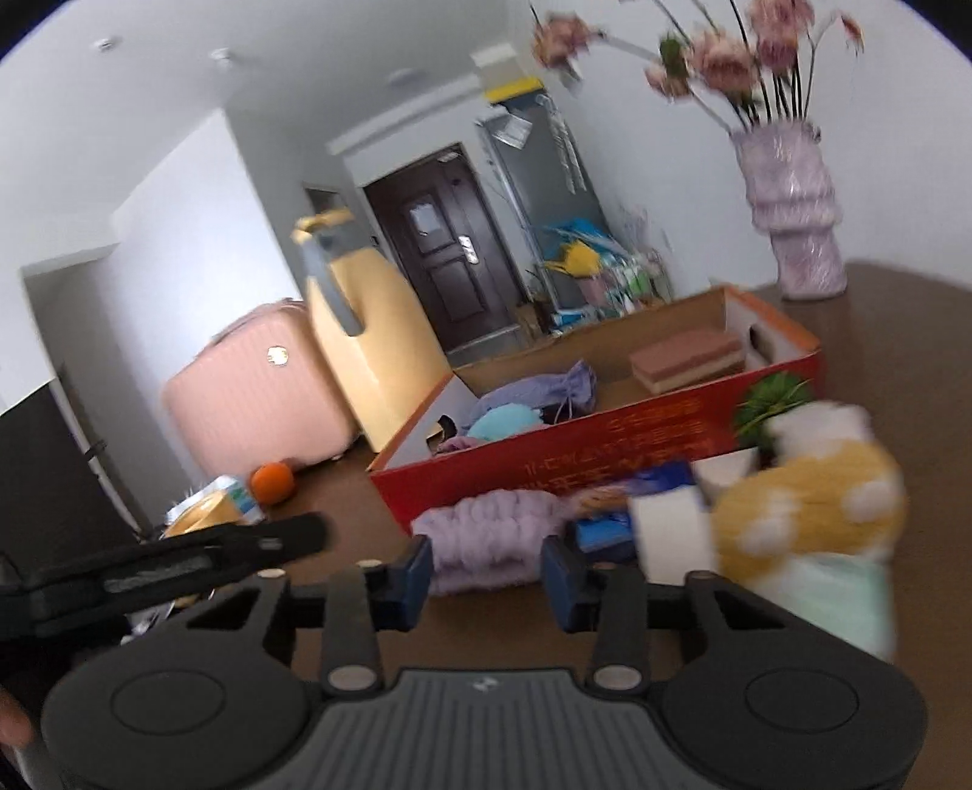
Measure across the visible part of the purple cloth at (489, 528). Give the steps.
True size: about 5.9 cm
Endpoints: (484, 494), (499, 586)
Size in the image = sqrt((499 - 484)^2 + (586 - 494)^2) = 93 px
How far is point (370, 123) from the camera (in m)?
3.681
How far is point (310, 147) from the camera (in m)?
3.339
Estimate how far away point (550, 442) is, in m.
0.289
